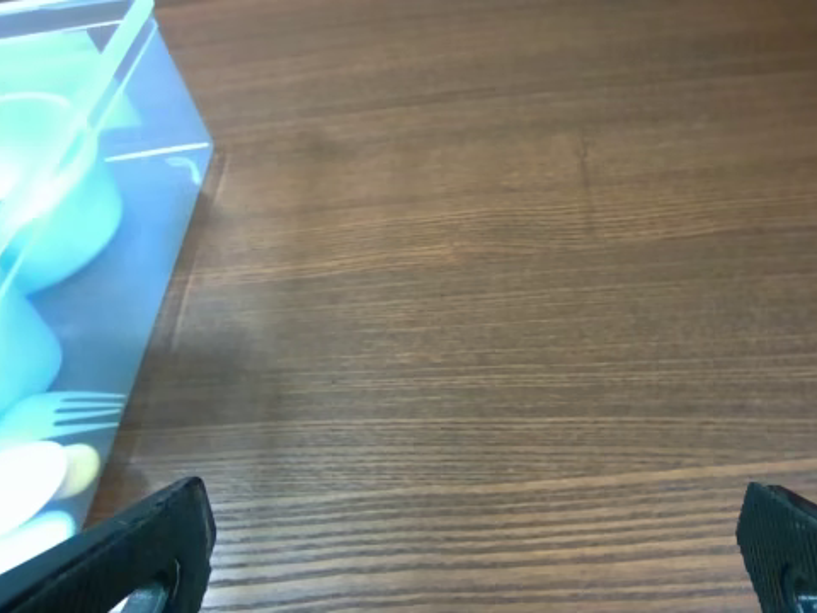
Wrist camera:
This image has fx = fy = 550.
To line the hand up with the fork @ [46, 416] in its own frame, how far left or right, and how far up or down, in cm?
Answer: left: 18.2, down: 6.3
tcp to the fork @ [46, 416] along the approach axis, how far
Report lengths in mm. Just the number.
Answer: 111
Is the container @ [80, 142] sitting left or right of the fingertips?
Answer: left
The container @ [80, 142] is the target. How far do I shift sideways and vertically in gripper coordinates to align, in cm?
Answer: left: 17.5, up: 3.7
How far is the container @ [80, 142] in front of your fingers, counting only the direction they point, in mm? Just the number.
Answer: 167
